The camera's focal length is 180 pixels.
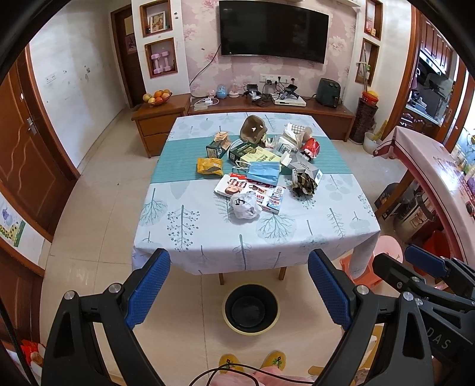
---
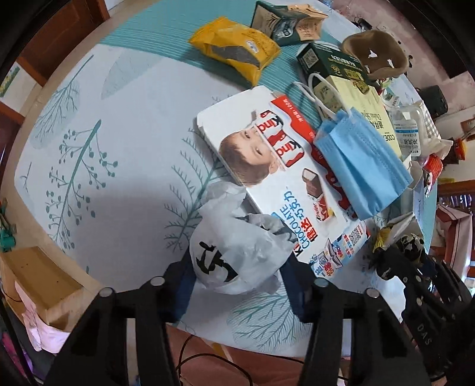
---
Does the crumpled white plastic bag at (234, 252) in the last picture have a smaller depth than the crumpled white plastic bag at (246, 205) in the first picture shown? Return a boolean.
true

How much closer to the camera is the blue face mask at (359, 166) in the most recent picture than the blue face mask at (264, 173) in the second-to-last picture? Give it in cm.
36.3 cm

